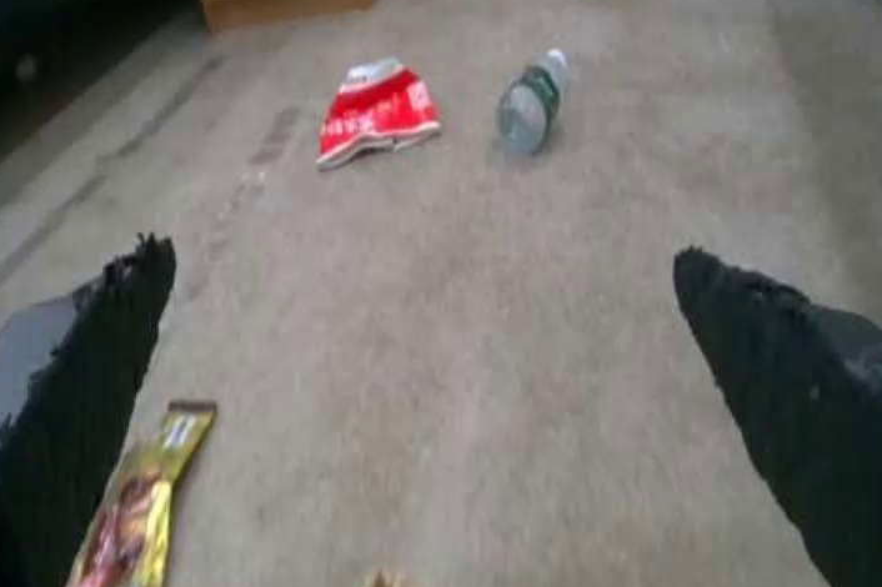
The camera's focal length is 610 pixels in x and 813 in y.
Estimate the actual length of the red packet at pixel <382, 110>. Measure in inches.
5.9 inches.
